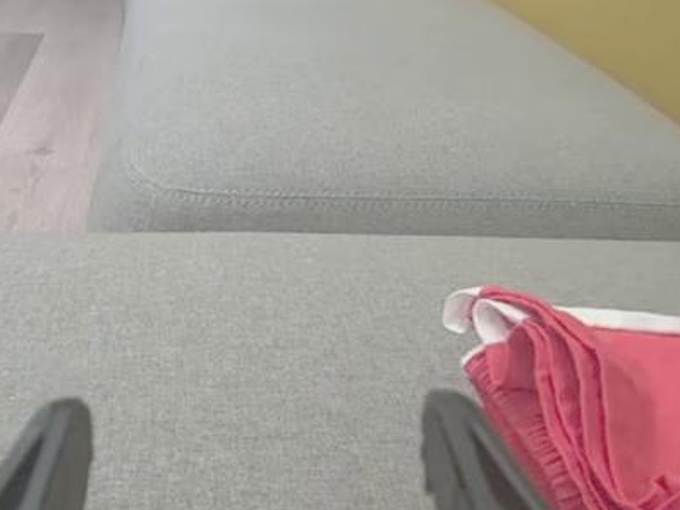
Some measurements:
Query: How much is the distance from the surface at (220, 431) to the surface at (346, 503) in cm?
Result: 5.7 cm
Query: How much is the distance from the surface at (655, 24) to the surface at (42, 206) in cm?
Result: 92.3 cm
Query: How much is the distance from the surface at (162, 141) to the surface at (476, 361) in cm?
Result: 46.0 cm
